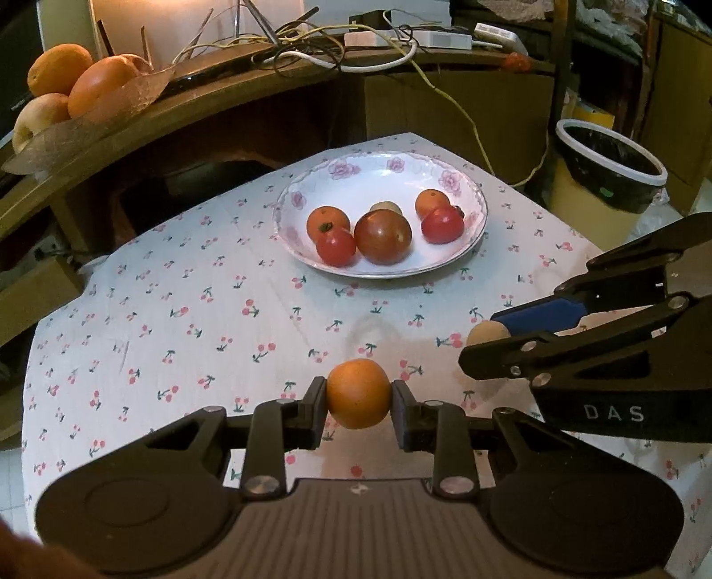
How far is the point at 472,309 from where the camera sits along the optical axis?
230 mm

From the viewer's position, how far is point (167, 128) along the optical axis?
26.7cm

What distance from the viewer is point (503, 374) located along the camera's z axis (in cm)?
13.6

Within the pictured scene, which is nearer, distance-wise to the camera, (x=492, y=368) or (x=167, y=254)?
(x=492, y=368)

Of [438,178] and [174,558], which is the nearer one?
[174,558]

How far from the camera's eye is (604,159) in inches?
15.82

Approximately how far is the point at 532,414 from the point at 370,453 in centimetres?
10.2

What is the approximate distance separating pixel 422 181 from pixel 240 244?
7.45 inches

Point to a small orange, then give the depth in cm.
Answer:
(358, 393), 14.0 cm

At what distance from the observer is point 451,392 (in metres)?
0.194

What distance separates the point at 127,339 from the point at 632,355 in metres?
0.324

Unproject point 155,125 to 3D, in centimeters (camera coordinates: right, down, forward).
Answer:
(-20.5, -18.5, 25.3)

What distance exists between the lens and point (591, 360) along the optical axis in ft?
0.278

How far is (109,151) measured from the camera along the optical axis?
23.6 centimetres

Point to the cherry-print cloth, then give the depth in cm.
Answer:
(214, 285), 26.9 cm

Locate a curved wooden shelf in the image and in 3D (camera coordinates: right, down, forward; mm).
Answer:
[249, 89], at (-117, -236, 288)

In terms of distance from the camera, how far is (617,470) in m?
0.050

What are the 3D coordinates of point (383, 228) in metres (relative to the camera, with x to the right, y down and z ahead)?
(0.018, -0.057, 0.233)

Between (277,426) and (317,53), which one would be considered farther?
(317,53)

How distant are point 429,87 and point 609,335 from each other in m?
0.446
